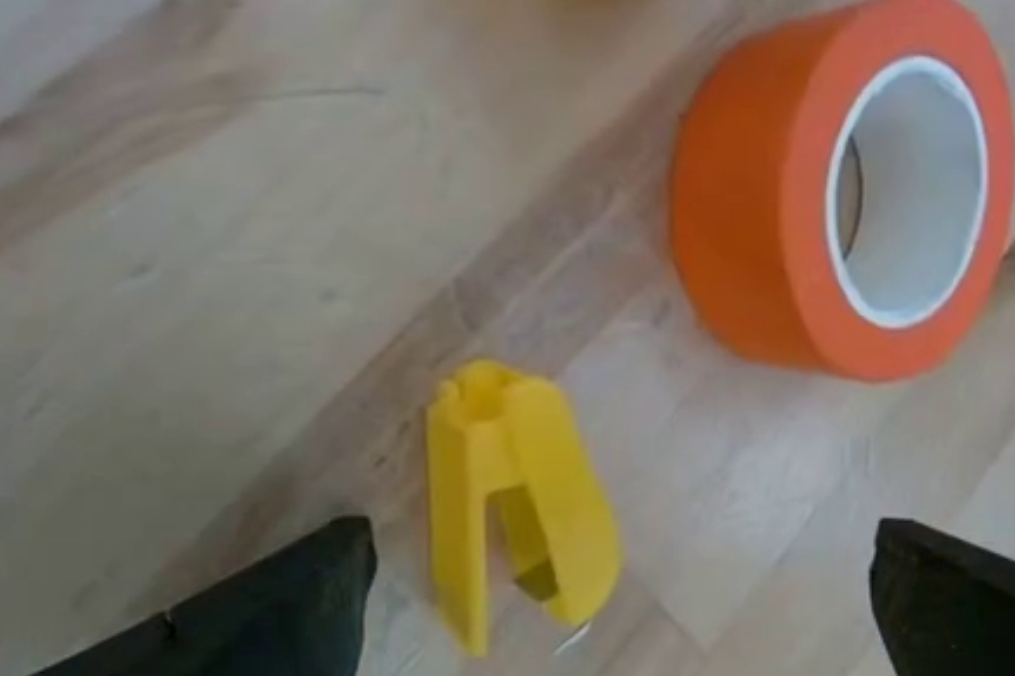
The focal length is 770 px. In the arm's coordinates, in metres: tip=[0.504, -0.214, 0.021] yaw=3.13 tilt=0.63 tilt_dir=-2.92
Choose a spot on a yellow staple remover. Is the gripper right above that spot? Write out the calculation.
Yellow staple remover: at (516, 517)
Going straight down, the gripper lands at: (610, 540)
Offset right in the image ~ -0.013 m
Offset up in the image ~ 0.004 m
Image right, in the arm's axes = (cos(yaw), sin(yaw)) = (cos(3.13), sin(3.13)) = (-1.000, 0.012)
Image up, in the arm's axes = (-sin(yaw), cos(yaw)) = (-0.012, -1.000)
Move = offset right * image right + offset up * image up = -0.013 * (-1.000, 0.012) + 0.004 * (-0.012, -1.000) = (0.013, -0.004) m
Target = tip + move = (0.504, -0.214) + (0.013, -0.004) = (0.517, -0.218) m
Distance to move = sqrt(0.013**2 + (-0.004)**2) = 0.014 m
Lined up (within 0.02 m)? 0.014 < 0.02, so yes
